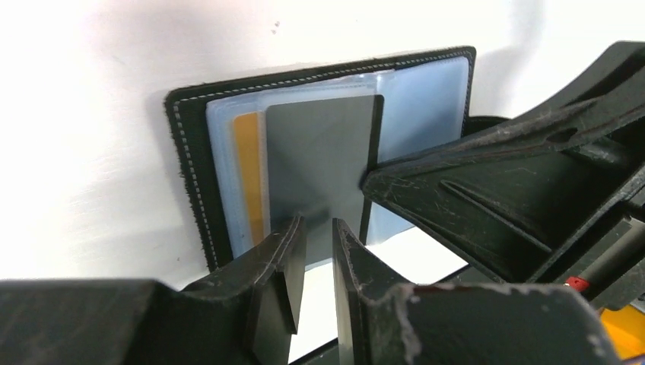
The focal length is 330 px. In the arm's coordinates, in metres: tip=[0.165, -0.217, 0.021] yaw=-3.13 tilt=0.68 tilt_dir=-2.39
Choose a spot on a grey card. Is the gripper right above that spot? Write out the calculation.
Grey card: at (321, 131)
Where the gripper would land: (306, 212)
Error right in the image ≈ 0.008 m
Error up in the image ≈ 0.039 m
Image right, in the arm's axes = (cos(yaw), sin(yaw)) = (cos(-3.13), sin(-3.13)) = (-1.000, -0.012)
Image up, in the arm's axes = (-sin(yaw), cos(yaw)) = (0.012, -1.000)
Move = error right × image right + error up × image up = 0.008 × (-1.000, -0.012) + 0.039 × (0.012, -1.000) = (-0.008, -0.039) m
Goal = tip + move = (0.165, -0.217) + (-0.008, -0.039) = (0.157, -0.256) m
Distance to move = √((-0.008)² + (-0.039)²) = 0.040 m
Lined up (within 0.02 m)? 0.040 ≥ 0.02, so no
